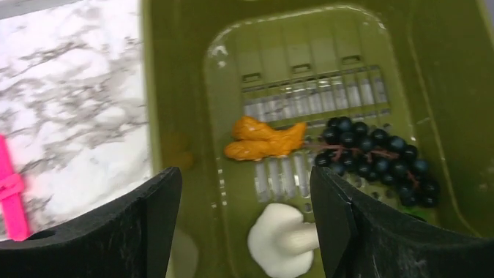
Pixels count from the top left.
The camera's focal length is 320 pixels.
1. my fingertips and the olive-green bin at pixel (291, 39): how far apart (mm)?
approximately 302 mm
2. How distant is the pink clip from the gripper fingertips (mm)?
approximately 425 mm
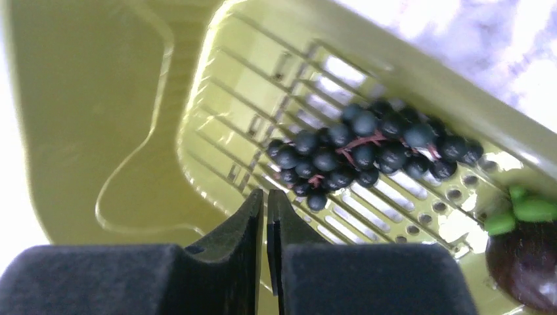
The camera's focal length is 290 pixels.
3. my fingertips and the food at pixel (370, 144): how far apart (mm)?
approximately 89 mm
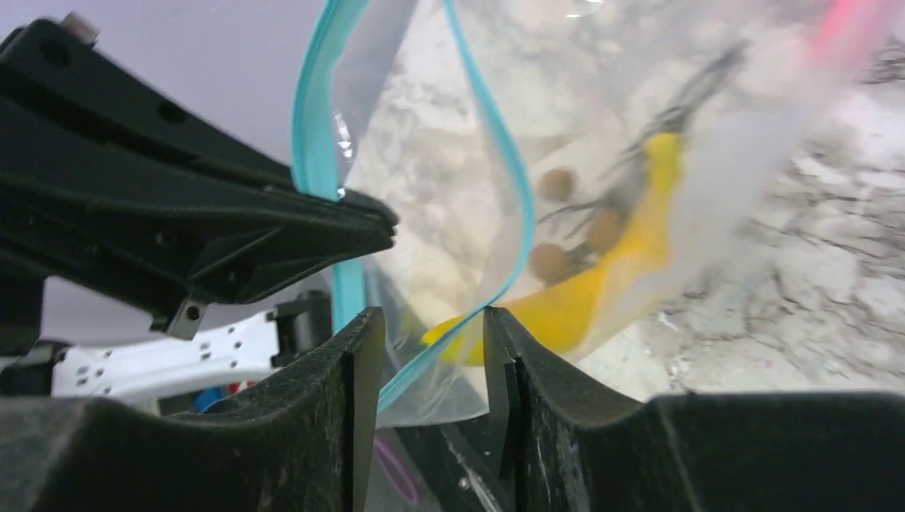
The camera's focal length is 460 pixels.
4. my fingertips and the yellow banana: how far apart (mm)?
approximately 251 mm
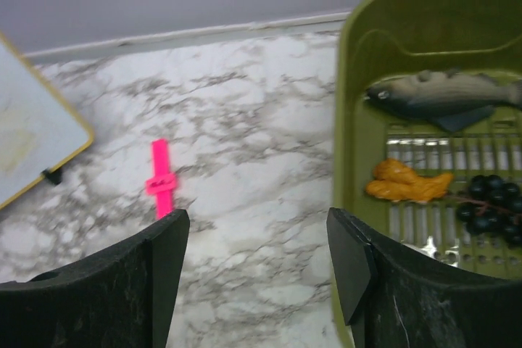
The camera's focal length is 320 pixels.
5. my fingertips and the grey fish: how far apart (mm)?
approximately 348 mm
